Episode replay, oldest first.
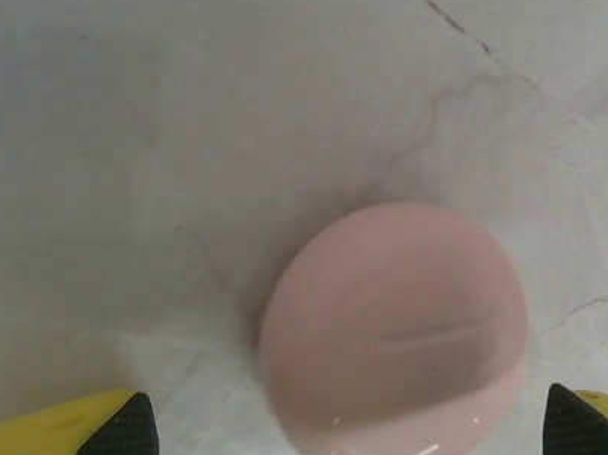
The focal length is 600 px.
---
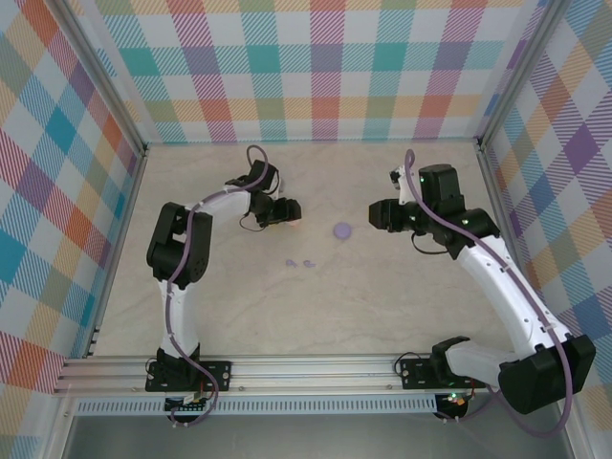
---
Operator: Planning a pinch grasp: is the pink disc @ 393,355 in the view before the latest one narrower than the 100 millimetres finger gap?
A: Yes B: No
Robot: A: Yes
